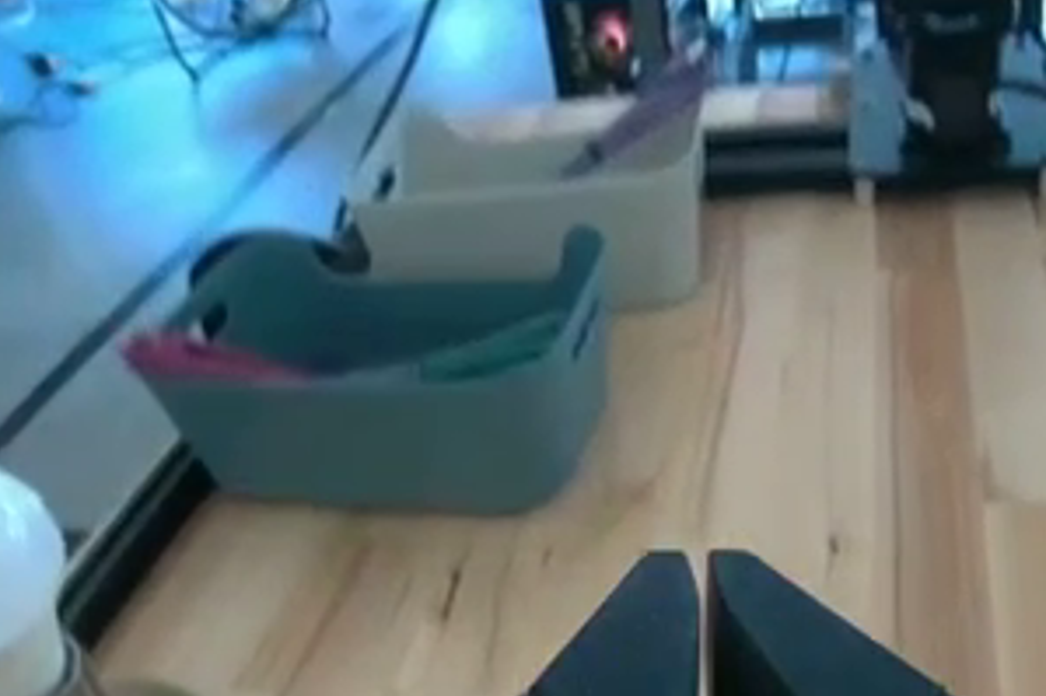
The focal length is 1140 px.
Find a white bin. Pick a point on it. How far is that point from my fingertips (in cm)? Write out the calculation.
Where the fingertips would meet: pixel (704, 612), depth ≈ 11.0 cm
White bin: pixel (470, 208), depth ≈ 58.8 cm
Ahead = object depth - fingertip depth = 58.8 - 11.0 = 47.8 cm
Right of the fingertips ≈ -7.7 cm
Down from the fingertips ≈ -12.6 cm
Distance = sqrt(ahead^2 + right^2 + down^2) = sqrt(47.8^2 + (-7.7)^2 + (-12.6)^2) = 50.0 cm
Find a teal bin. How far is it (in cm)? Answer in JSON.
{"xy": [439, 417], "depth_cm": 47.0}
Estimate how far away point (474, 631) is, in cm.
45.5
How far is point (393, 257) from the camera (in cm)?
61.3
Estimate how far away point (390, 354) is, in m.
0.61
